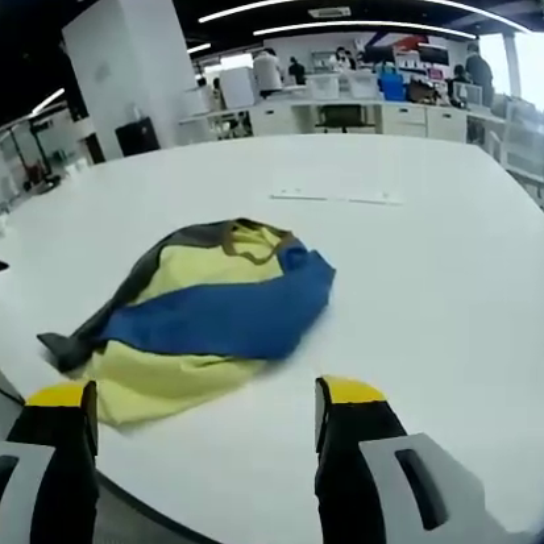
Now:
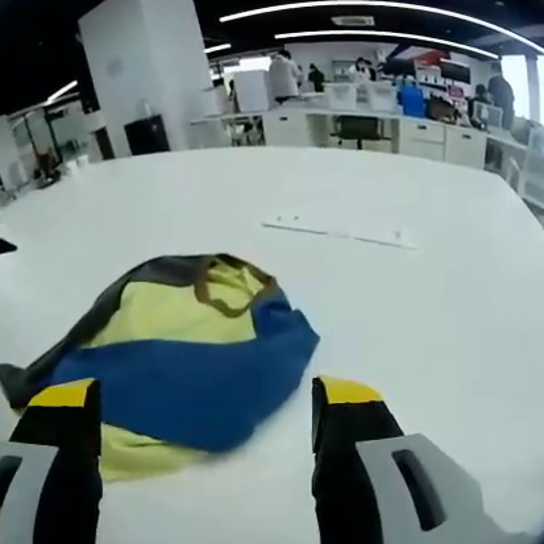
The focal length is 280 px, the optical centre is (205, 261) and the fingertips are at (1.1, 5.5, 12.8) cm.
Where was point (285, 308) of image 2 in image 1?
[302, 251]
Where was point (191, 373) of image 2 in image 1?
[237, 305]
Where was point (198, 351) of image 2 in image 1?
[238, 289]
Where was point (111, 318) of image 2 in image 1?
[152, 277]
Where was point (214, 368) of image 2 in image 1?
[254, 300]
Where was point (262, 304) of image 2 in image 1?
[285, 250]
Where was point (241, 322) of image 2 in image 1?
[268, 266]
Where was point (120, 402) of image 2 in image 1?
[177, 337]
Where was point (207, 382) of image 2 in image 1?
[251, 310]
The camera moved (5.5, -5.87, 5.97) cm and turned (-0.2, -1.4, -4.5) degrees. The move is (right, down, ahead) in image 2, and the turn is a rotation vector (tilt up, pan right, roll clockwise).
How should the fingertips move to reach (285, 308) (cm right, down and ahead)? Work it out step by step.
Match in image 1: (302, 251)
Lens distortion: small
Corrected for the turn = (302, 251) rotated by (0.2, 1.4, 4.5) degrees = (310, 258)
Disparity in y = 258 - 308 = -50 px
Pixels from centre = 258 - 261 = -3 px
Depth = (focal length * move down - pixels from centre * move ahead) / disparity = (280 * (-5.87) - (-3) * 5.97) / (-50) = (-1643.6 - (-17.91)) / (-50) = -1625.69 / (-50) = 32.5 cm
Right of the camera ~ 9.6 cm
Down from the camera ~ 5.7 cm
From the fingertips = (right, down, depth) - fingertips = (9.6, 5.7, 32.5) - (1.1, 5.5, 12.8) = (8.5, 0.2, 19.7) cm
Between the fingers? no
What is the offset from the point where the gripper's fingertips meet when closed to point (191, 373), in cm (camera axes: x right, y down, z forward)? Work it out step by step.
Match in image 1: (237, 305)
Lens distortion: too large to triangulate
Depth ~ 26.7 cm
Right of the camera ~ -1.4 cm
Down from the camera ~ 11.4 cm
From the fingertips = (right, down, depth) - fingertips = (-1.4, 11.4, 26.7) - (1.1, 5.5, 12.8) = (-2.5, 5.9, 13.9) cm
Between the fingers? no
